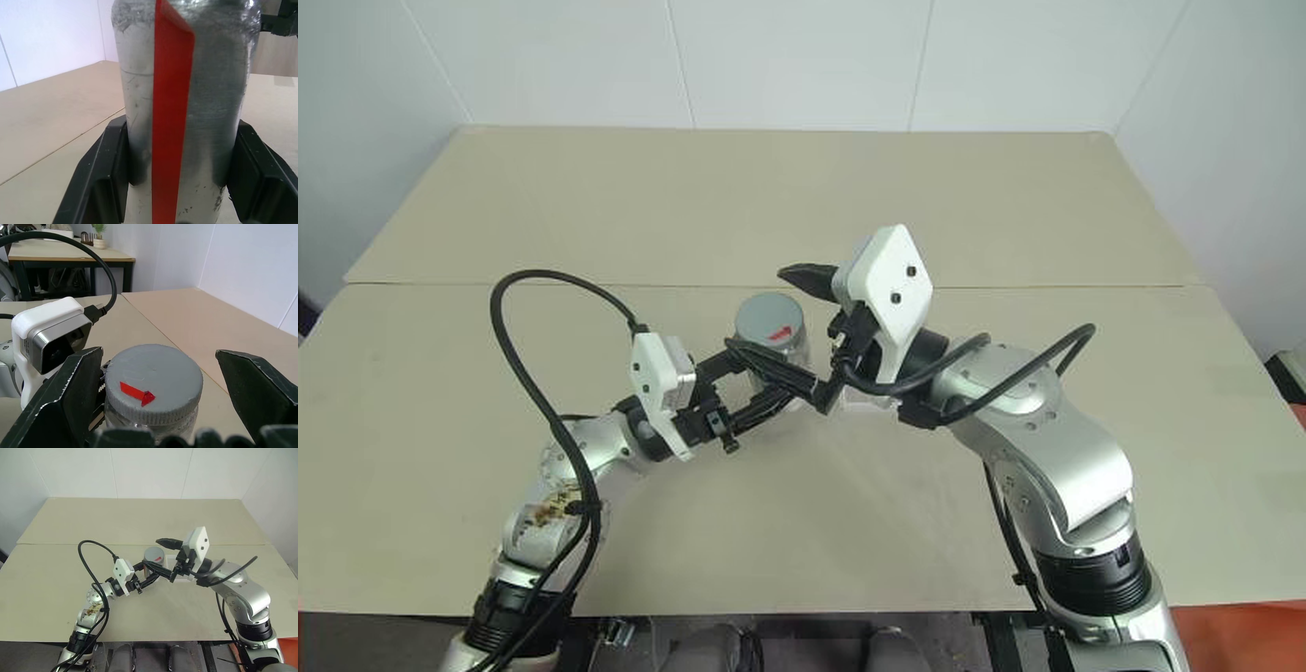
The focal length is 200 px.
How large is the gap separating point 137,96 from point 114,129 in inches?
0.80

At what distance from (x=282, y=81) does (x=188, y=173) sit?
608mm

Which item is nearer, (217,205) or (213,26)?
(213,26)

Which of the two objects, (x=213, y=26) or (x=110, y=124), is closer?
(x=213, y=26)

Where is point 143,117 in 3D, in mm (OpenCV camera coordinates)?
(-2, 2, 64)

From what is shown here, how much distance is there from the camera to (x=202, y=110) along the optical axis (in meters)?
0.06

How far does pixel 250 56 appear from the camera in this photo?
57 mm

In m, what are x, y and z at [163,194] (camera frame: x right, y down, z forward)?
(0.005, 0.030, 0.071)

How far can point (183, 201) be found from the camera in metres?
0.08

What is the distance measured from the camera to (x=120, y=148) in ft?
0.22

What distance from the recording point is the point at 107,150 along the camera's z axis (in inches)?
2.62

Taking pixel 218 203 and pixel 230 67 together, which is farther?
pixel 218 203

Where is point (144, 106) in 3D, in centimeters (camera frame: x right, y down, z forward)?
(-0.1, -0.2, 6.2)

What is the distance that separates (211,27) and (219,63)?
0.033 ft

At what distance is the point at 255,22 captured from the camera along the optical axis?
0.06m

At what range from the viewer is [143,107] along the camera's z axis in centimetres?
6.3

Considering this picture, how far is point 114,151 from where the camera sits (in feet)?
0.22

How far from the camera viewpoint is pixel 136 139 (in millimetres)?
69

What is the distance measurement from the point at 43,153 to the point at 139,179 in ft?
0.93

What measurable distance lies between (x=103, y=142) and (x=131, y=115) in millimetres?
14
